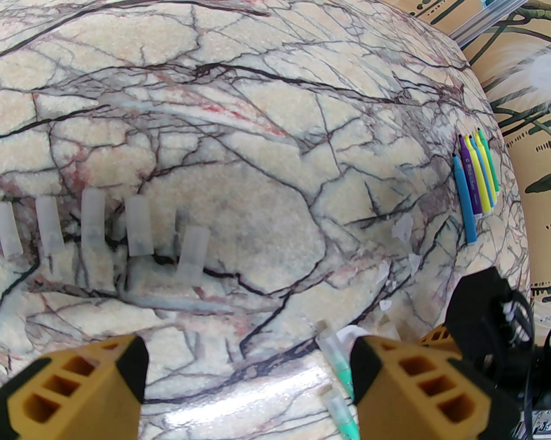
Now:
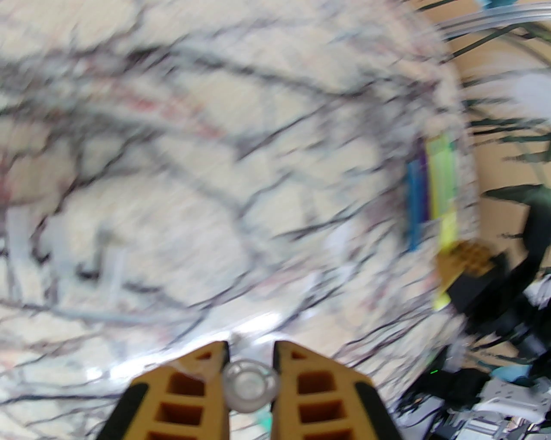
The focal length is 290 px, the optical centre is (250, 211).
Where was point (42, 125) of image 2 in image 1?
[119, 123]
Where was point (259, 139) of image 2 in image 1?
[319, 136]
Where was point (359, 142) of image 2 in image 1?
[405, 140]
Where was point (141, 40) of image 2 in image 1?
[204, 57]
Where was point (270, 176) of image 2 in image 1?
[333, 169]
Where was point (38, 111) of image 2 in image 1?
[115, 111]
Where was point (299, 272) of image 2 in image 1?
[372, 260]
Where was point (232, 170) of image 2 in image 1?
[300, 162]
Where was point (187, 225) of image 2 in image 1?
[265, 211]
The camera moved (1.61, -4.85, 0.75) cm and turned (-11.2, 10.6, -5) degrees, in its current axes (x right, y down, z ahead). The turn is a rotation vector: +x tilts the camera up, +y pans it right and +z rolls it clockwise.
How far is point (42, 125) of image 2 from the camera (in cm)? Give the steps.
Same point in image 1: (119, 123)
Lens distortion: too large to triangulate
Depth by eye ≈ 13.5 cm
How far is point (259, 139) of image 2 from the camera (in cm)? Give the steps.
Same point in image 1: (319, 136)
Lens distortion: small
Without the rotation = (319, 136) rotated by (11.2, -10.6, 5) degrees = (276, 79)
Shift in y = 79 − 139 = -60 px
Pixels from centre = 79 − 211 = -132 px
Depth = (focal length × move down − pixels from centre × move ahead) ÷ shift = (290 × (-4.85) − (-132) × 0.75) ÷ (-60) = (-1406.5 − (-99)) ÷ (-60) = -1307.5 ÷ (-60) = 21.8 cm
